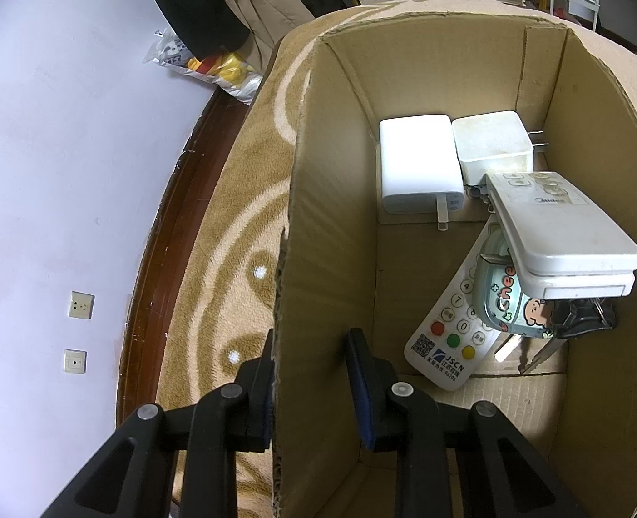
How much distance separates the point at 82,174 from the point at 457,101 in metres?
0.947

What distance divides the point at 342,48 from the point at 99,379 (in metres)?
1.158

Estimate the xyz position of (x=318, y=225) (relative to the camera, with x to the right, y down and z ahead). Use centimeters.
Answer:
(0.0, -1.3, 10.4)

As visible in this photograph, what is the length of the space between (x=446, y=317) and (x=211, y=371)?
20.2 cm

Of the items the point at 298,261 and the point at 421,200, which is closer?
the point at 298,261

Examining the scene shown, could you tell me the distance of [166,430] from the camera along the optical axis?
59 mm

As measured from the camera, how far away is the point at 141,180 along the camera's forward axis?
809mm

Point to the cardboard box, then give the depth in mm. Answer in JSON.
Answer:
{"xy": [318, 251], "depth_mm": 103}

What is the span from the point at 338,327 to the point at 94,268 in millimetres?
947

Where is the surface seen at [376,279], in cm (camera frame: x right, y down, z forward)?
(3.7, 1.3, 17.8)

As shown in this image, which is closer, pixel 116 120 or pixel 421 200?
pixel 421 200

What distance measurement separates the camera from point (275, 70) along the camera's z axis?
1.050 feet

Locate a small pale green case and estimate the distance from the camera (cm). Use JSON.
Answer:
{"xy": [505, 295], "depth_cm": 10.8}

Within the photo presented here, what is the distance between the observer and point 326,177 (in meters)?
0.111

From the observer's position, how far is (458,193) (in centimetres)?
14.3

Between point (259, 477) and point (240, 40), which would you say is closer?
point (259, 477)

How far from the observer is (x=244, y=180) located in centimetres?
27.2

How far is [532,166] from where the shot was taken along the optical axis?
5.05 inches

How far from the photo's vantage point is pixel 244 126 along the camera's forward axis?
30.6cm

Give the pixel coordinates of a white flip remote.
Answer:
[564, 231]
